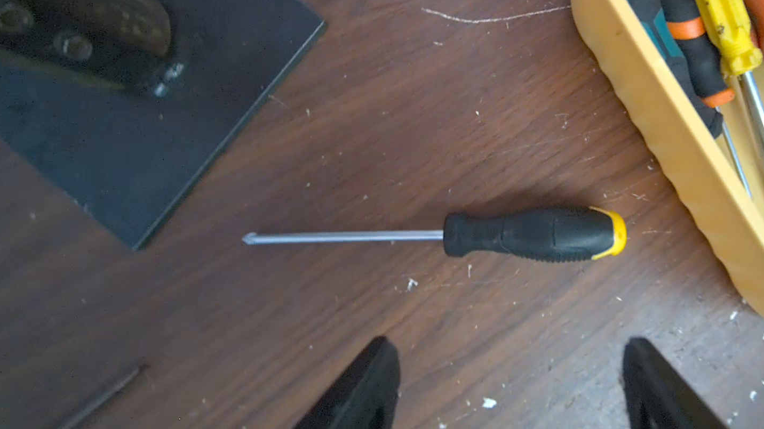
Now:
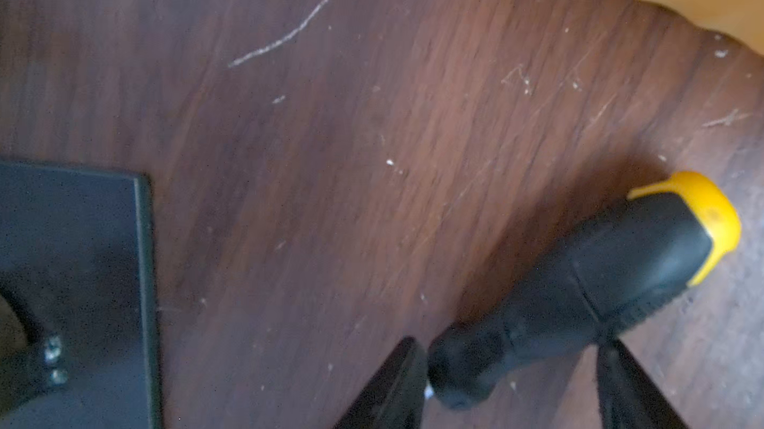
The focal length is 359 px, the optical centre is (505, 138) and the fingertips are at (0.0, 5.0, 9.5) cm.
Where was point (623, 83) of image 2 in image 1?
[605, 152]
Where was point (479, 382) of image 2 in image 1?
[471, 245]
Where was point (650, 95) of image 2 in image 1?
[614, 165]
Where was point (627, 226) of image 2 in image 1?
[585, 217]
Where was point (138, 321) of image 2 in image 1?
[257, 94]
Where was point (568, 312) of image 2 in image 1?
[540, 237]
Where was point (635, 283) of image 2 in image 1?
[575, 241]
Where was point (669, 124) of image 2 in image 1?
[615, 183]
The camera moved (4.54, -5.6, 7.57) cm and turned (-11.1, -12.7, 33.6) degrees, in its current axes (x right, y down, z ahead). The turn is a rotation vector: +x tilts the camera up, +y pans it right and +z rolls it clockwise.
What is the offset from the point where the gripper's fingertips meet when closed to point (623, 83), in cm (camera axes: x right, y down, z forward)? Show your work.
In image 1: (605, 152)
Lens distortion: small
Corrected for the turn = (605, 152) rotated by (11.1, 12.7, -33.6) degrees = (666, -6)
Parallax in y = -6 - 83 = -89 px
Pixels from centre = -6 - 138 = -144 px
Depth = (focal length * move down - pixels from centre * move ahead) / parallax = (359 * (-5.6) - (-144) * 7.57) / (-89) = (-2010.4 - (-1090.08)) / (-89) = -920.32 / (-89) = 10.3 cm
Right of the camera = (x - centre x) * depth / focal length = (623 - 505) * 10.3 / 359 = 3.4 cm
Down from the camera = (y - centre y) * depth / focal length = (83 - 138) * 10.3 / 359 = -1.6 cm
From the fingertips = (right, down, depth) - fingertips = (3.4, -1.6, 10.3) - (0.0, 5.0, 9.5) = (3.4, -6.6, 0.8) cm
Between the fingers? no
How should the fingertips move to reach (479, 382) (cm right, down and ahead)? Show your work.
In image 1: (471, 245)
Lens distortion: small
Corrected for the turn = (471, 245) rotated by (11.1, 12.7, -33.6) degrees = (591, 156)
Parallax in y = 156 - 382 = -226 px
Pixels from centre = 156 - 138 = 18 px
Depth = (focal length * move down - pixels from centre * move ahead) / parallax = (359 * (-5.6) - 18 * 7.57) / (-226) = (-2010.4 - 136.26) / (-226) = -2146.66 / (-226) = 9.5 cm
Right of the camera ≈ -0.7 cm
Down from the camera ≈ 6.0 cm
From the fingertips = (right, down, depth) - fingertips = (-0.7, 6.0, 9.5) - (0.0, 5.0, 9.5) = (-0.7, 1.0, 0.0) cm
Between the fingers? yes
